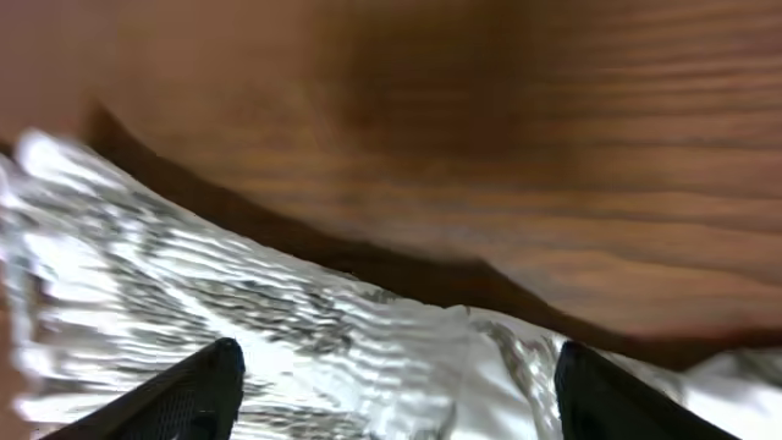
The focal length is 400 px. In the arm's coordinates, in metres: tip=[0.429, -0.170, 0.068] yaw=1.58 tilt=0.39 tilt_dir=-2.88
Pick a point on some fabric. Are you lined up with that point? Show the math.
Fabric: at (379, 342)
Going straight down, the gripper lands at: (409, 283)
Gap right in the image ≈ -0.009 m
Gap up in the image ≈ -0.016 m
Image right, in the arm's axes = (cos(yaw), sin(yaw)) = (cos(1.58), sin(1.58)) = (-0.009, 1.000)
Image up, in the arm's axes = (-sin(yaw), cos(yaw)) = (-1.000, -0.009)
Move = gap right × image right + gap up × image up = -0.009 × (-0.009, 1.000) + (-0.016) × (-1.000, -0.009) = (0.016, -0.009) m
New position = tip + move = (0.429, -0.170) + (0.016, -0.009) = (0.445, -0.179) m
Distance to move = √(0.016² + (-0.009)²) = 0.018 m
Lined up (within 0.02 m)? 0.018 < 0.02, so yes
